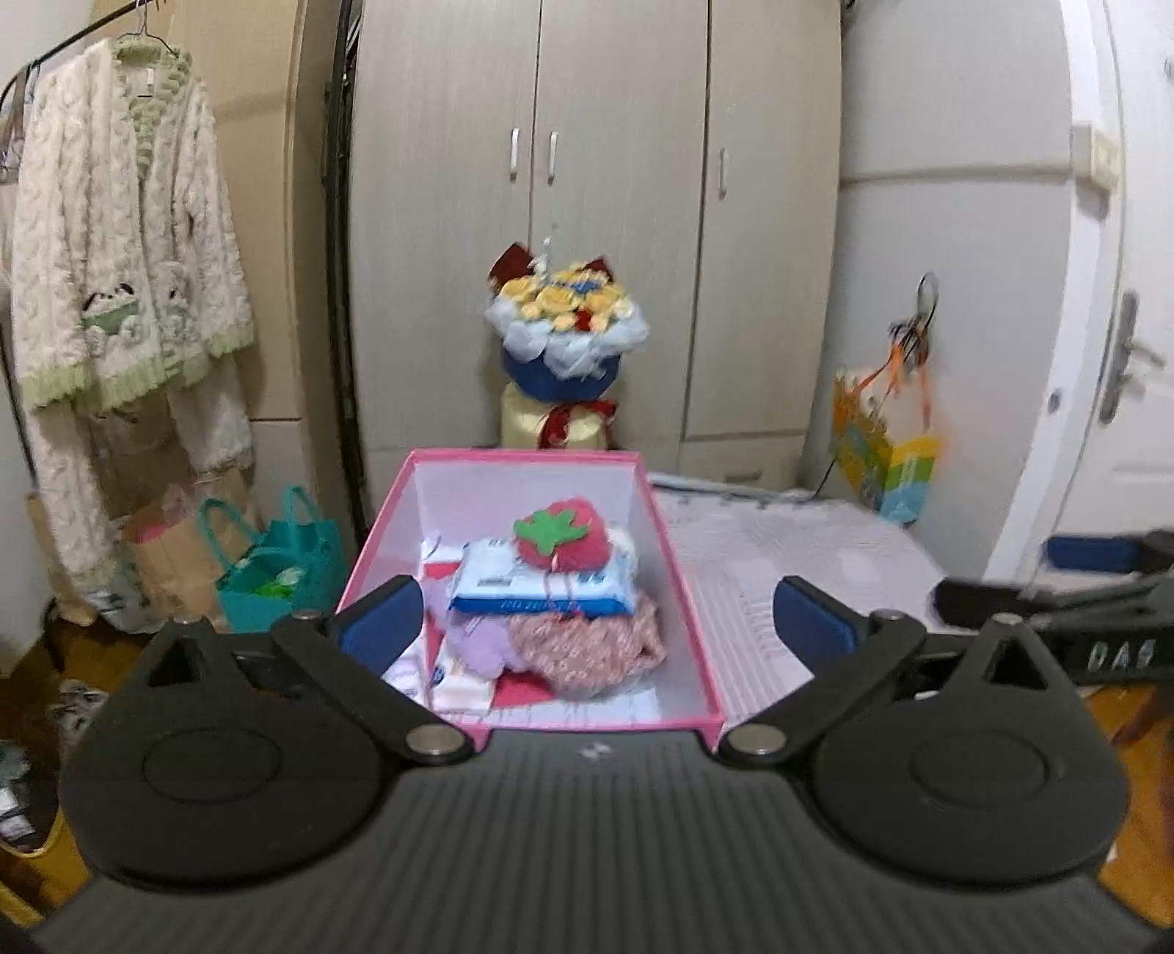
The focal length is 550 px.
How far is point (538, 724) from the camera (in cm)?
34.4
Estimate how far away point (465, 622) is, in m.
0.357
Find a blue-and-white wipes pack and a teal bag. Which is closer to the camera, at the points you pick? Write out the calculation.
Blue-and-white wipes pack: at (544, 584), depth ≈ 35.3 cm
Teal bag: at (279, 573), depth ≈ 99.6 cm
Depths: 35.3 < 99.6
Closer to the camera: blue-and-white wipes pack
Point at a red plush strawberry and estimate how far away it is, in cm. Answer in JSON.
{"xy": [562, 533], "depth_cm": 35.3}
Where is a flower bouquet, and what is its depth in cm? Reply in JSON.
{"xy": [566, 346], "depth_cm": 82.3}
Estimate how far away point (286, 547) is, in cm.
104.6
